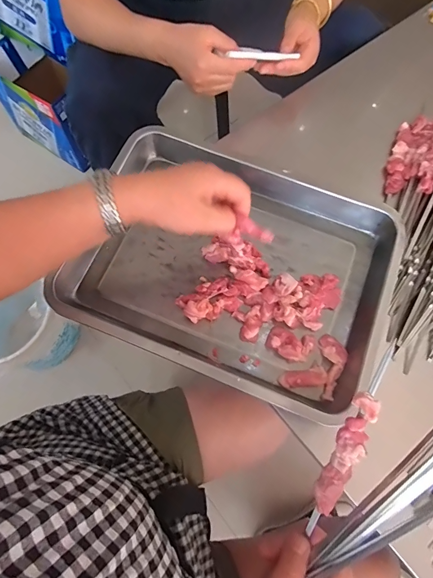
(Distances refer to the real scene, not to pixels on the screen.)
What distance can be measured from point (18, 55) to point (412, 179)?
1.127 m

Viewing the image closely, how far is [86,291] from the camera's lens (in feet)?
1.492

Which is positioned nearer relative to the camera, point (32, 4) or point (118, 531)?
point (118, 531)

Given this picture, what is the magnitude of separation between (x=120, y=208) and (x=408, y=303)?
1.213 ft

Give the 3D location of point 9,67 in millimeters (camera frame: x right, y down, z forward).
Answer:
(-608, -651, 1036)

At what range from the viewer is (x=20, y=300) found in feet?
2.872

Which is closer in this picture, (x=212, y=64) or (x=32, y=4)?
(x=212, y=64)

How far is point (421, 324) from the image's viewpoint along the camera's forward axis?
434 mm

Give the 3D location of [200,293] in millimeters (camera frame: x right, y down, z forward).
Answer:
(-20, 6, 440)

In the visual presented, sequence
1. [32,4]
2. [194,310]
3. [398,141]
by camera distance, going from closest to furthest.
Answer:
[194,310] < [398,141] < [32,4]

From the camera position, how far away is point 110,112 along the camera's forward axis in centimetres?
65.5

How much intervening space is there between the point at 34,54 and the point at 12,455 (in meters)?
1.228

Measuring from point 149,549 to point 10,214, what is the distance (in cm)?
28.2

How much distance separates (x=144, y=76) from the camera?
633 millimetres

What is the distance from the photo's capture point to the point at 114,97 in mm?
643

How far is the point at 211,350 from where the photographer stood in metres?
0.437

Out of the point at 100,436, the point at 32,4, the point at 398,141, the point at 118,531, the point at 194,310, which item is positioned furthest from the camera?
the point at 32,4

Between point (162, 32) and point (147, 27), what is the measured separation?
2.7cm

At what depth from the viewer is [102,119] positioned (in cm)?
65.7

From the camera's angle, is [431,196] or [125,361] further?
[125,361]

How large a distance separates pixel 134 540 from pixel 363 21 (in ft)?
3.462

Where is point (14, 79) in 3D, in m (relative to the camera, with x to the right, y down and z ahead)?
(-0.612, -0.632, 1.067)

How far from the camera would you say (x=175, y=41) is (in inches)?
20.05
